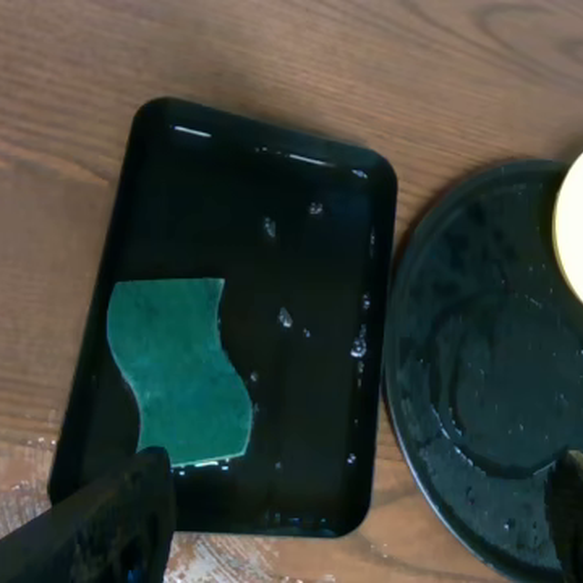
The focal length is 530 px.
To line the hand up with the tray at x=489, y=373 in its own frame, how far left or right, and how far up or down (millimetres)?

Aligning the claw with the tray at x=489, y=373 in the gripper's frame takes 103 millimetres right and 175 millimetres down.

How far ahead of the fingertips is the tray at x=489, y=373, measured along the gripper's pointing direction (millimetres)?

Around 285 millimetres to go.

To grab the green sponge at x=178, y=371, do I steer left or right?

Easy: left.

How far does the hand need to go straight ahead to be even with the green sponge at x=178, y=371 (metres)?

0.22 metres forward.

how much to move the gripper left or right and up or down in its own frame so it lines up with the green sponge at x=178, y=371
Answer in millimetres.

The gripper should go 121 millimetres left and 127 millimetres down.

